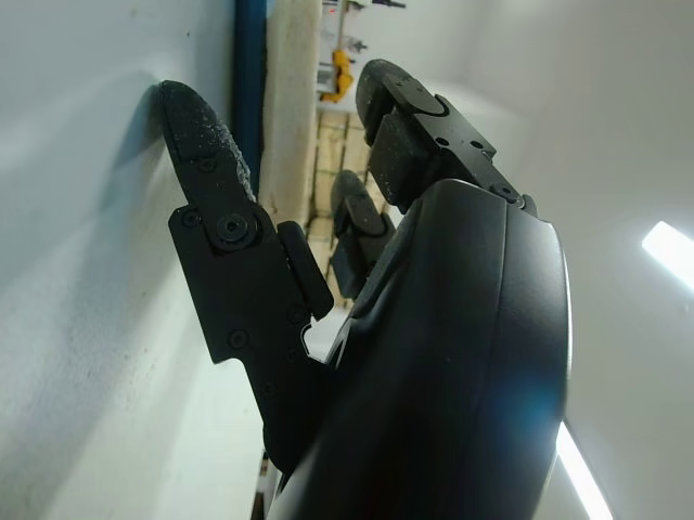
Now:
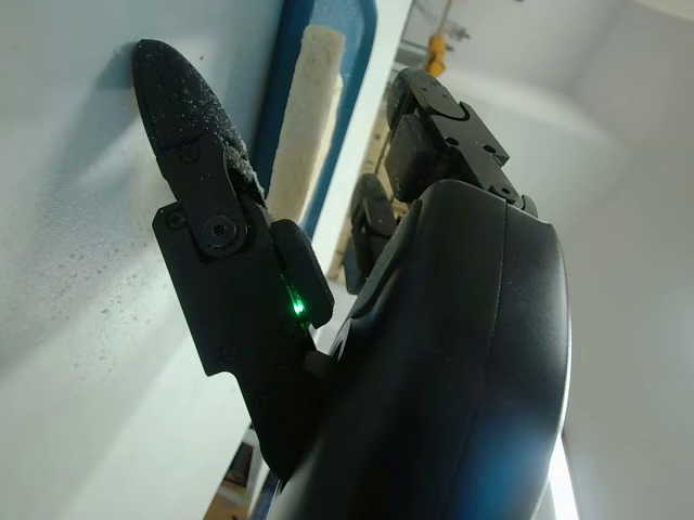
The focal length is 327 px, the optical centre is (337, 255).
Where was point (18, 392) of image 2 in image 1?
[85, 382]
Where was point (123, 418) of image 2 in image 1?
[167, 429]
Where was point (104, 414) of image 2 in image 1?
[153, 421]
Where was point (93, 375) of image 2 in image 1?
[141, 371]
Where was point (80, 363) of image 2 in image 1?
[131, 355]
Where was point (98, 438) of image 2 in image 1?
[150, 450]
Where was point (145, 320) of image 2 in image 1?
[174, 313]
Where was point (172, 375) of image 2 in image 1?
[200, 383]
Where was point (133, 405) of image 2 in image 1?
[174, 414]
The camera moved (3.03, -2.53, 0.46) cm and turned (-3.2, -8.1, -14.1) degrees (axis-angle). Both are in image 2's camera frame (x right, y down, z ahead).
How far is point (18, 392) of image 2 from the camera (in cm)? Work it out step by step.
Same point in image 1: (85, 382)
Lens distortion: too large to triangulate
Estimated depth ≈ 8.6 cm
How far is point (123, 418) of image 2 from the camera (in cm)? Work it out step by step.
Same point in image 1: (167, 429)
Lens distortion: small
Corrected for the turn = (167, 429) rotated by (3.2, 8.1, 14.1) degrees = (194, 359)
Parallax in x = 194 − 123 = 71 px
Pixels from centre = 194 − 337 = -143 px
Depth = (focal length × move right − pixels from centre × move ahead) / parallax = (327 × 3.03 − (-143) × 0.46) / 71 = (990.81 − (-65.78)) / 71 = 1056.59 / 71 = 14.9 cm
